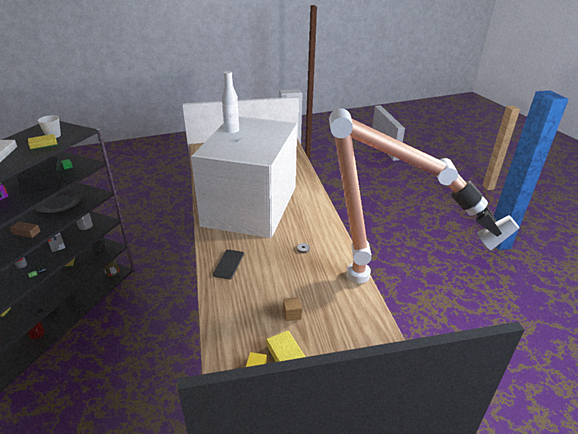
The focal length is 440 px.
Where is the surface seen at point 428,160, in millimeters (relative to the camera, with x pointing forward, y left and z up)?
(1316, -421, 169)

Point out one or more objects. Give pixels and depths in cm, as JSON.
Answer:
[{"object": "sponge", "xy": [283, 347], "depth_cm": 122.0}, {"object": "cup", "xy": [503, 228], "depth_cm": 136.2}, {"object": "bottle", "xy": [230, 105], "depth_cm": 167.9}, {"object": "block", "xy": [292, 309], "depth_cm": 132.1}]

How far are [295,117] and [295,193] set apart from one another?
0.63 m

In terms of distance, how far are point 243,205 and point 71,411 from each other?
116.1 cm

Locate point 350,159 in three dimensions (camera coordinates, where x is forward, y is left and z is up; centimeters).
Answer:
(124.0, -17.3, 16.3)

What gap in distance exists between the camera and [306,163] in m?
2.21

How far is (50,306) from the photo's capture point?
2.08 metres

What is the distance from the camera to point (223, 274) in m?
1.50

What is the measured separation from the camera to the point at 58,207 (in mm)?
2140

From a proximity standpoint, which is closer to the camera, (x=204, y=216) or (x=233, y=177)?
(x=233, y=177)

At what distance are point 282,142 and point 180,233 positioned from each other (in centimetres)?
143.6

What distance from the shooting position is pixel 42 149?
1.89 meters

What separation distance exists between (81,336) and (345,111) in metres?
1.77

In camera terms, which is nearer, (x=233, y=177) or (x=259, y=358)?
(x=259, y=358)

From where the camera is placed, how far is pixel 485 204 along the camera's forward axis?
135.8 centimetres

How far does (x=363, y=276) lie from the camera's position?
57.85 inches

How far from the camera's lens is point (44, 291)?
2160 mm

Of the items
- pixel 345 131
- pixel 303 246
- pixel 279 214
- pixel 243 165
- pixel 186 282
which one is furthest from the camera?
pixel 186 282
